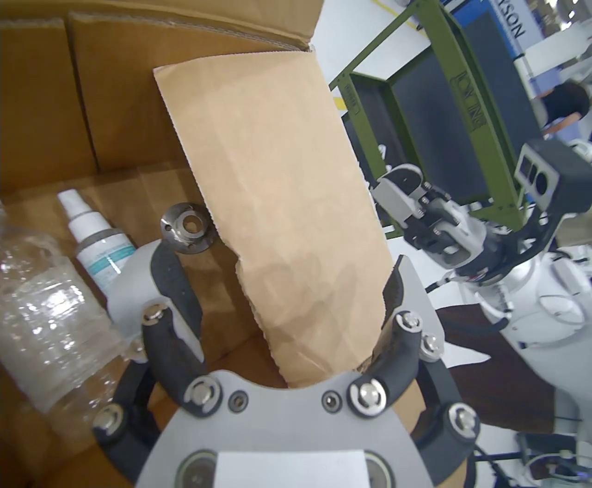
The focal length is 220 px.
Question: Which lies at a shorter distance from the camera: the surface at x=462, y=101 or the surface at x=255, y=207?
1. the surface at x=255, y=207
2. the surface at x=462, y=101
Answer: 1

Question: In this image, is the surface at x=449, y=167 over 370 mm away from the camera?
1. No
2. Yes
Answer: 2

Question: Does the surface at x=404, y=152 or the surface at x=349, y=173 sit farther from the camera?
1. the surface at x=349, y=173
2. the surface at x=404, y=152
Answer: 2

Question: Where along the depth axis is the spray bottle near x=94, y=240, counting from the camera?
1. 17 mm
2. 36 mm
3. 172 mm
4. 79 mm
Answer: 3

